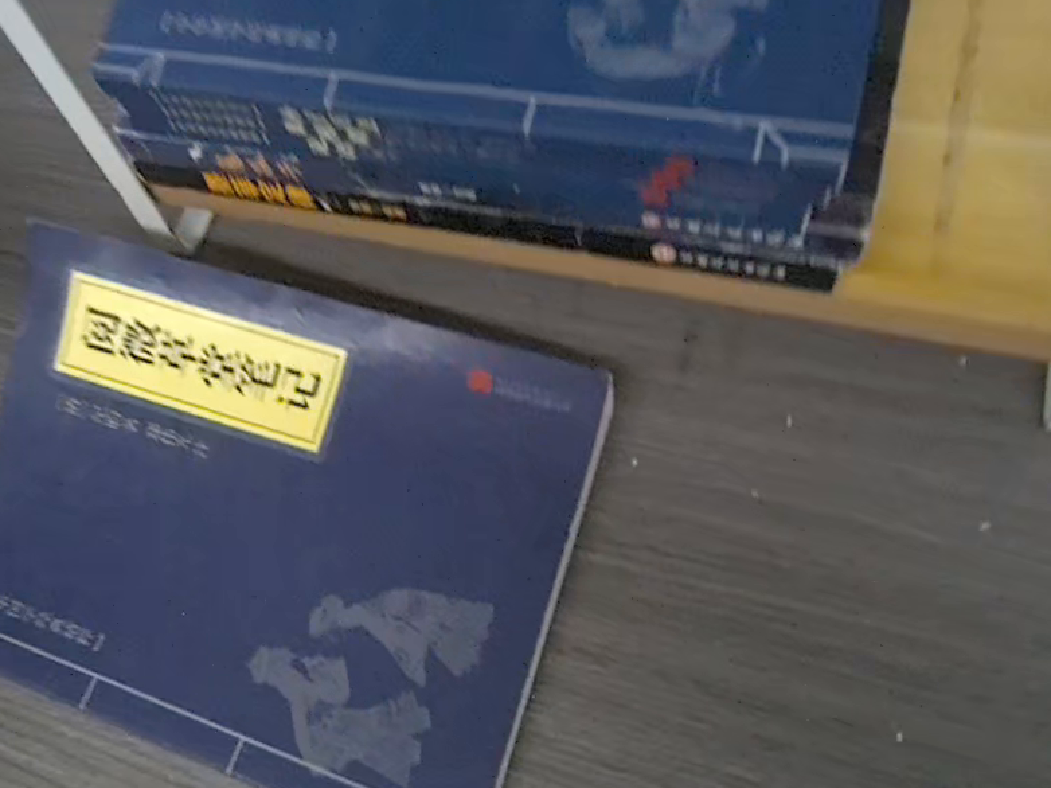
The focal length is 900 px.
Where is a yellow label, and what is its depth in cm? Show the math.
Pixel: (256, 379)
Opposite edges: (63, 324), (335, 403)
Apparent size = √((335 − 63)² + (403 − 324)²) = 283 px
True size ≈ 9.2 cm
Distance = focal length × true size / apparent size = 900 × 9.2 / 283 = 29.3 cm
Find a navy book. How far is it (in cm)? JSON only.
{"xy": [265, 542], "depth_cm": 26.2}
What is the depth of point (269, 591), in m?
0.257
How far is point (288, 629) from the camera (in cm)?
25.1
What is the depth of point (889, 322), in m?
0.229
